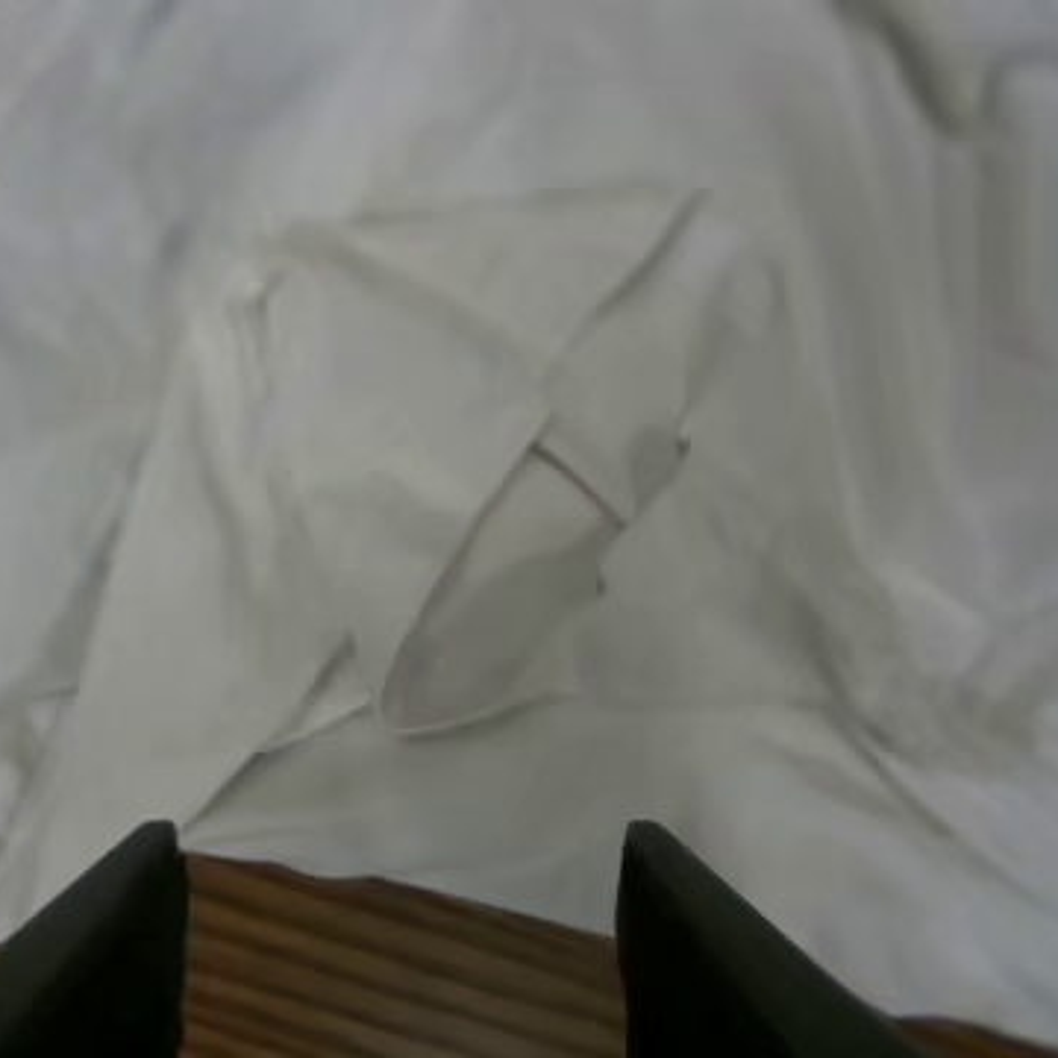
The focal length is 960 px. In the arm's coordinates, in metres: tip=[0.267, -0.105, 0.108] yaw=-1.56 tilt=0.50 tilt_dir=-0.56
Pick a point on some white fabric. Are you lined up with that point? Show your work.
White fabric: pixel (462, 427)
Where the gripper would land: (254, 662)
Gap right in the image ~ 0.047 m
Gap up in the image ~ 0.053 m
Image right, in the arm's axes = (cos(yaw), sin(yaw)) = (cos(-1.56), sin(-1.56)) = (0.011, -1.000)
Image up, in the arm's axes = (-sin(yaw), cos(yaw)) = (1.000, 0.011)
Move = gap right * image right + gap up * image up = 0.047 * (0.011, -1.000) + 0.053 * (1.000, 0.011) = (0.054, -0.046) m
New position = tip + move = (0.267, -0.105) + (0.054, -0.046) = (0.321, -0.151) m
Distance to move = sqrt(0.054**2 + (-0.046)**2) = 0.071 m
Lined up (within 0.02 m)? 0.071 >= 0.02, so no
